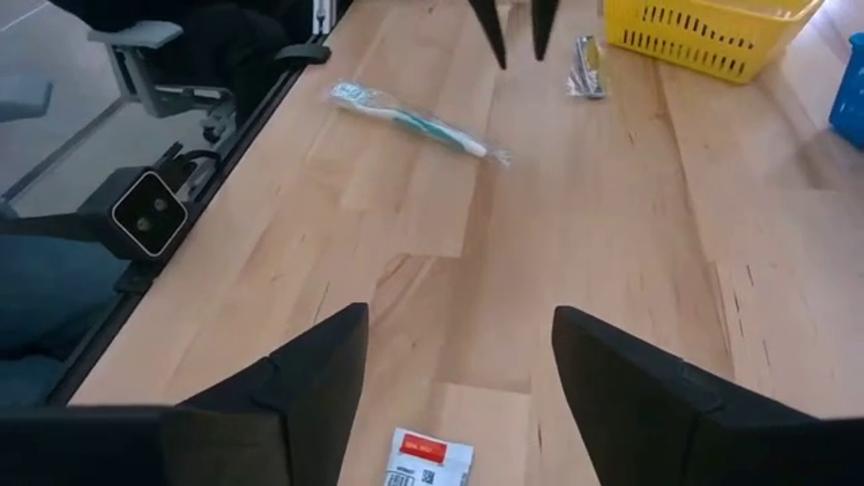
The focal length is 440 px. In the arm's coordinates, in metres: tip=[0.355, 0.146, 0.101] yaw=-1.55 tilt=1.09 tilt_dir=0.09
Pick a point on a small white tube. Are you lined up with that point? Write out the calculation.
Small white tube: pixel (429, 461)
Spot straight below the gripper: (484, 457)
Error right in the picture ≈ -0.024 m
Error up in the picture ≈ -0.002 m
Picture right, in the arm's axes = (cos(yaw), sin(yaw)) = (cos(-1.55), sin(-1.55)) = (0.021, -1.000)
Picture up, in the arm's axes = (-sin(yaw), cos(yaw)) = (1.000, 0.021)
Move = error right × picture right + error up × picture up = -0.024 × (0.021, -1.000) + (-0.002) × (1.000, 0.021) = (-0.003, 0.024) m
New position = tip + move = (0.355, 0.146) + (-0.003, 0.024) = (0.352, 0.170) m
Length of the move = √((-0.003)² + 0.024²) = 0.024 m
Lined up (within 0.02 m)? 0.024 ≥ 0.02, so no
